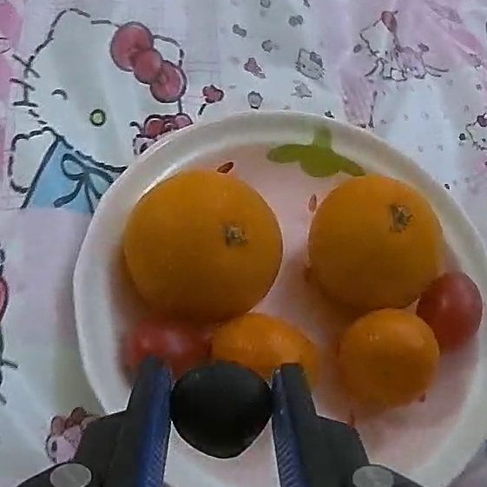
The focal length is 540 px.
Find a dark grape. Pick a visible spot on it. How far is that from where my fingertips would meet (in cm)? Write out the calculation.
Where the fingertips would meet: at (217, 381), depth ≈ 13.1 cm
Dark grape: at (220, 410), depth ≈ 11.2 cm
Forward = object depth - fingertip depth = 11.2 - 13.1 = -1.9 cm
Right of the fingertips ≈ 0.0 cm
Down from the fingertips ≈ 0.2 cm
Distance = √(forward² + right² + down²) = √((-1.9)² + 0.0² + 0.2²) = 1.9 cm
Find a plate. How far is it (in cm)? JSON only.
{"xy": [476, 424], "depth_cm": 20.5}
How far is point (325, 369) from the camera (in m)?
0.230
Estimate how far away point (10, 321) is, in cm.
20.1
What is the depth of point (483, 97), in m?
0.303
